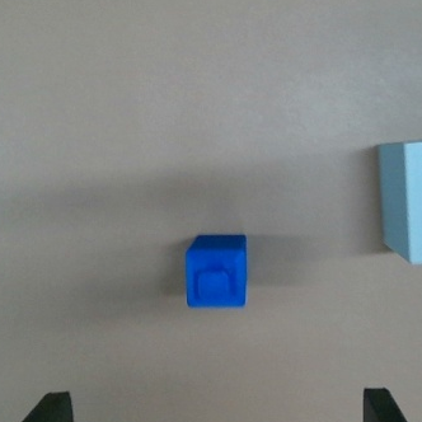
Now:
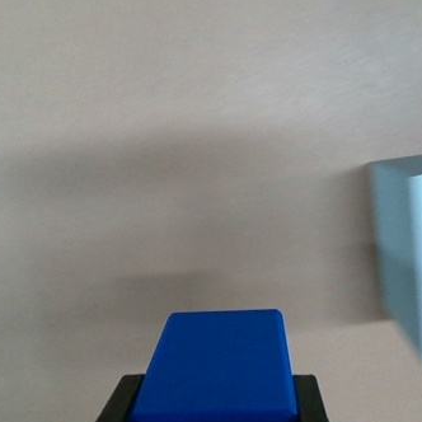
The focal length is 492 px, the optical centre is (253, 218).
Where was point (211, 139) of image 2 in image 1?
[275, 125]
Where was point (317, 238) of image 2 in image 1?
[341, 194]
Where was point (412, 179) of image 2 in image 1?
[403, 146]
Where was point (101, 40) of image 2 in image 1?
[207, 58]
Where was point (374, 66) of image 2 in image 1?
[382, 82]
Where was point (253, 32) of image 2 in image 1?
[305, 57]
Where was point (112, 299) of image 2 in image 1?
[201, 231]
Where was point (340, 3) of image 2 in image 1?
[362, 41]
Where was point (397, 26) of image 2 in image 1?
[398, 57]
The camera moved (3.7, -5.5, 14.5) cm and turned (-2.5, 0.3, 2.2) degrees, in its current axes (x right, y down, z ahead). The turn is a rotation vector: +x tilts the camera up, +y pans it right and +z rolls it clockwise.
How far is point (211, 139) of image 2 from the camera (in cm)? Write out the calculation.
In image 1: (275, 125)
Lens distortion: small
Without the rotation = (275, 125) rotated by (2.5, -0.3, -2.2) degrees = (269, 102)
Parallax in x = 269 - 211 = 58 px
Pixels from centre = 269 - 253 = 16 px
Depth = (focal length · move right - pixels from centre · move ahead) / parallax = (492 · 3.7 - 16 · 14.5) / 58 = (1820.4 - 232) / 58 = 1588.4 / 58 = 27.4 cm
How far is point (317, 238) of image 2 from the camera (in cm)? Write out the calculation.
In image 1: (341, 194)
Lens distortion: small
Without the rotation = (341, 194) rotated by (2.5, -0.3, -2.2) degrees = (337, 169)
Parallax in y = 169 - 238 = -69 px
Pixels from centre = 169 - 218 = -49 px
Depth = (focal length · move down - pixels from centre · move ahead) / parallax = (492 · (-5.5) - (-49) · 14.5) / (-69) = (-2706 - (-710.5)) / (-69) = -1995.5 / (-69) = 28.9 cm
